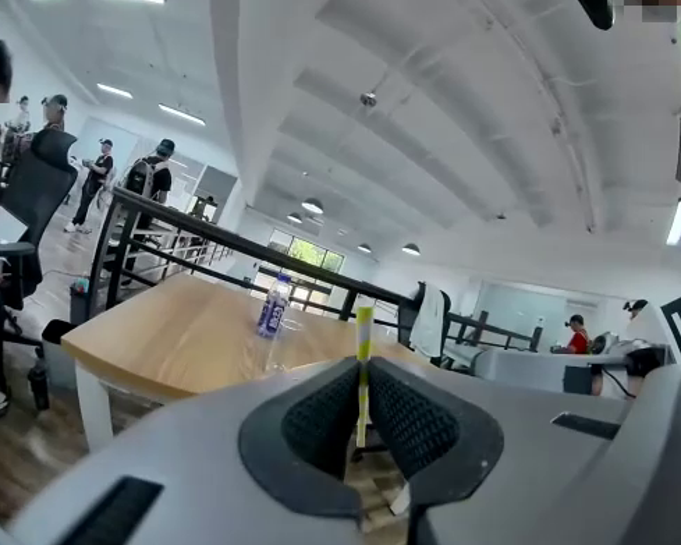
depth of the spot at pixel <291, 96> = 10 feet
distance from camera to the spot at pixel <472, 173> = 11 feet
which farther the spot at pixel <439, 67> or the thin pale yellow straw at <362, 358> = The spot at pixel <439, 67>
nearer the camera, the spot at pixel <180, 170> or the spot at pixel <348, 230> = The spot at pixel <180, 170>
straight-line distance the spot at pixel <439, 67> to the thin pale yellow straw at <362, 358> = 11 feet
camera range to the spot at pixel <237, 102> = 5 feet
